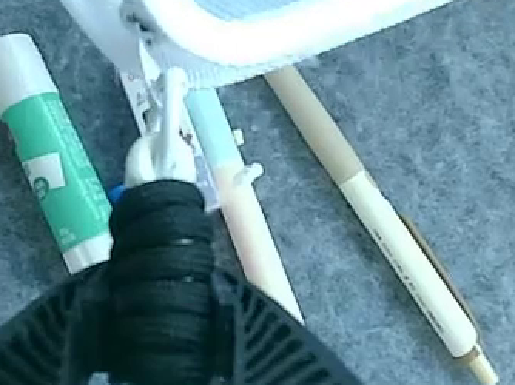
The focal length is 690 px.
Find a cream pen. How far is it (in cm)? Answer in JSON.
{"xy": [383, 236], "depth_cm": 21.7}
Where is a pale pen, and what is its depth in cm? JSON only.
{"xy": [238, 196], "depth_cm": 21.3}
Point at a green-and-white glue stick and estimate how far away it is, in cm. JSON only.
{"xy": [39, 150], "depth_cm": 20.4}
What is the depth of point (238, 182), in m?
0.21
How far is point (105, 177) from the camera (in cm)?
22.1
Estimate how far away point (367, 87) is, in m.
0.23
